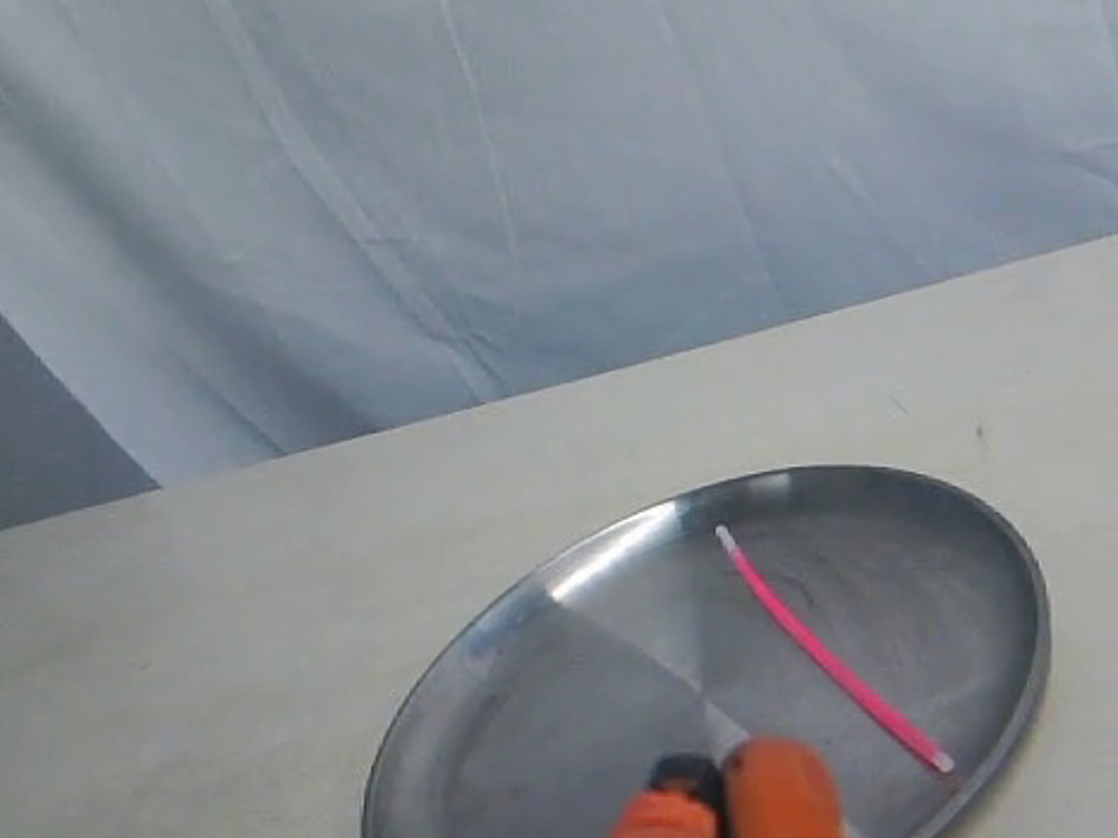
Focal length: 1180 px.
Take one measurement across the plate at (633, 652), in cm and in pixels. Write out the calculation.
True size ~ 25.2 cm
Opposite edges: (366, 792), (1047, 613)
Apparent size = sqrt((1047 - 366)**2 + (792 - 613)**2) = 704 px
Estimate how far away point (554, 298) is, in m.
0.84
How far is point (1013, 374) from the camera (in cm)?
53.7
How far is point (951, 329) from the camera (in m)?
0.59
